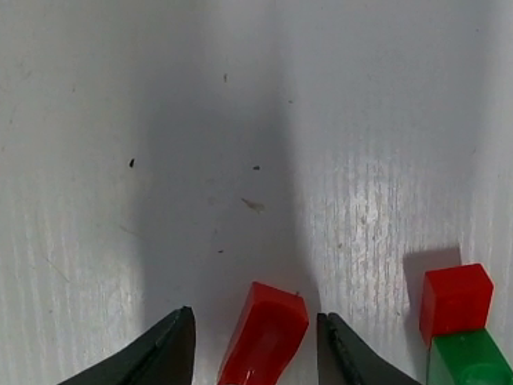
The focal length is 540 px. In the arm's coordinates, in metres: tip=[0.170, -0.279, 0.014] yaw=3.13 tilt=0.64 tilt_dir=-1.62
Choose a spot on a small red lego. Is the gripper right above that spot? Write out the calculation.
Small red lego: at (272, 326)
Spot straight below the gripper: (253, 321)
Offset right in the picture ≈ 0.005 m
Offset up in the picture ≈ 0.000 m
Picture right, in the arm's axes = (cos(yaw), sin(yaw)) = (cos(3.13), sin(3.13)) = (-1.000, 0.012)
Picture up, in the arm's axes = (-sin(yaw), cos(yaw)) = (-0.012, -1.000)
Move = offset right · picture right + offset up · picture up = 0.005 · (-1.000, 0.012) + 0.000 · (-0.012, -1.000) = (-0.005, 0.000) m
Target = tip + move = (0.170, -0.279) + (-0.005, 0.000) = (0.165, -0.279) m
Length of the move = √((-0.005)² + 0.000²) = 0.005 m
Lined up (within 0.02 m)? 0.005 < 0.02, so yes
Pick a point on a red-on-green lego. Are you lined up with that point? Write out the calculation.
Red-on-green lego: at (468, 370)
Spot straight below the gripper: (253, 321)
Offset right in the picture ≈ 0.057 m
Offset up in the picture ≈ -0.009 m
Picture right, in the arm's axes = (cos(yaw), sin(yaw)) = (cos(3.13), sin(3.13)) = (-1.000, 0.012)
Picture up, in the arm's axes = (-sin(yaw), cos(yaw)) = (-0.012, -1.000)
Move = offset right · picture right + offset up · picture up = 0.057 · (-1.000, 0.012) + (-0.009) · (-0.012, -1.000) = (-0.057, 0.010) m
Target = tip + move = (0.170, -0.279) + (-0.057, 0.010) = (0.113, -0.269) m
Length of the move = √((-0.057)² + 0.010²) = 0.058 m
Lined up (within 0.02 m)? 0.058 ≥ 0.02, so no
